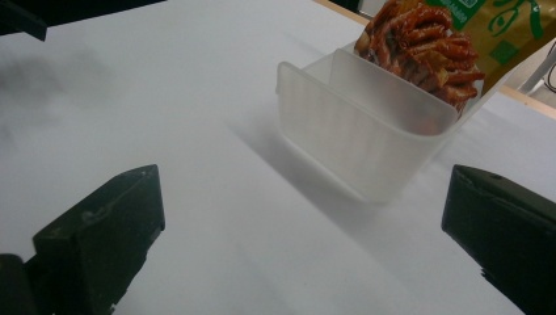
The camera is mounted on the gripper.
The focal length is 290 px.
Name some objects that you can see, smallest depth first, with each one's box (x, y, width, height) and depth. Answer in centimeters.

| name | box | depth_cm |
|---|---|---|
| translucent plastic container | [277, 49, 203, 153] | 18.5 |
| snack food bag | [354, 0, 202, 114] | 23.5 |

